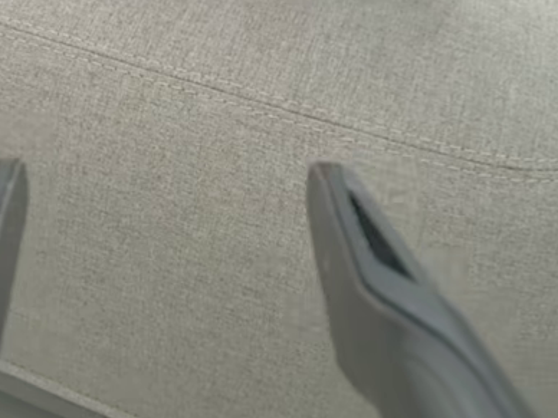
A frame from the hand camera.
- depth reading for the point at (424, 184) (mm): 310
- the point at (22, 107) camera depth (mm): 313
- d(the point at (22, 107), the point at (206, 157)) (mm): 91
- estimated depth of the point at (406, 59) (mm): 326
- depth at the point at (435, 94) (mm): 319
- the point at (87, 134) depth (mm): 312
